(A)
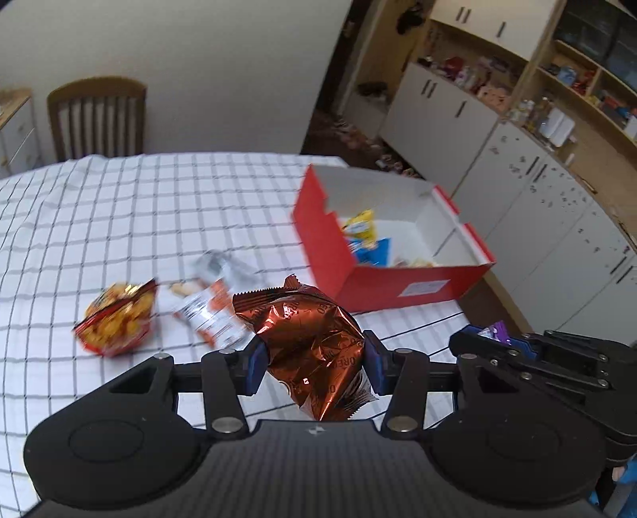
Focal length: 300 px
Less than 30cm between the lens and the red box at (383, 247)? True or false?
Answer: false
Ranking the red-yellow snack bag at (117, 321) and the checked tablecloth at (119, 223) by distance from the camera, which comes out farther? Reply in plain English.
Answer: It's the checked tablecloth.
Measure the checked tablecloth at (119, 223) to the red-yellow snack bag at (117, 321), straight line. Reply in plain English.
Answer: Estimated: 22.8cm.
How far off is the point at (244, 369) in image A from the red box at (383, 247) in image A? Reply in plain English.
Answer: roughly 39.5cm
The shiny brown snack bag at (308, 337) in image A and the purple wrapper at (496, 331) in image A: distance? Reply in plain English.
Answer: Close to 12.9cm.
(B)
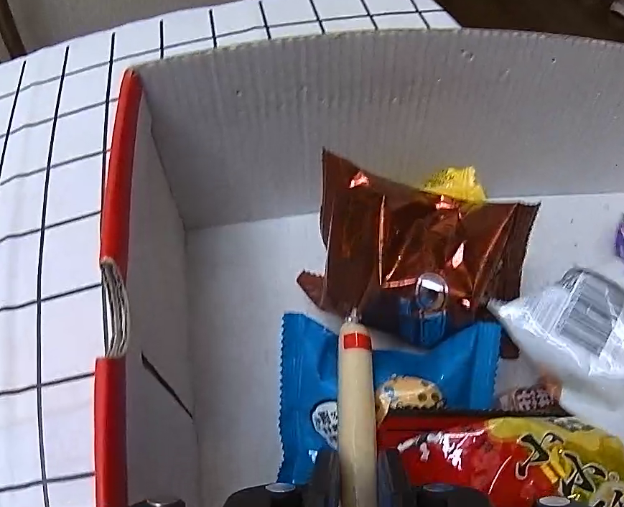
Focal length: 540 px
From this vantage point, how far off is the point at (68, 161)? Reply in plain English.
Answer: Around 31.0cm.
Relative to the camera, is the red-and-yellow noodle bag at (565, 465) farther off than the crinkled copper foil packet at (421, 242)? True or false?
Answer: false
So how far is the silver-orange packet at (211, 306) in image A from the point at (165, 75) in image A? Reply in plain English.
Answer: Best guess: 106.1cm.
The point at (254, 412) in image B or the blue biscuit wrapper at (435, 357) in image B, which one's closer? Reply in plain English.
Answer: The blue biscuit wrapper at (435, 357) in image B is nearer the lens.
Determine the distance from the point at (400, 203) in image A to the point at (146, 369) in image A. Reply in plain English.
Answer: Around 55.7cm.
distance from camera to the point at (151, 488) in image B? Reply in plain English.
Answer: I'd estimate 13.4cm.
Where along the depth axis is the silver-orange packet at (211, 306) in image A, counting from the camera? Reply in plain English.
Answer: The silver-orange packet at (211, 306) in image A sits about 32.2cm away.
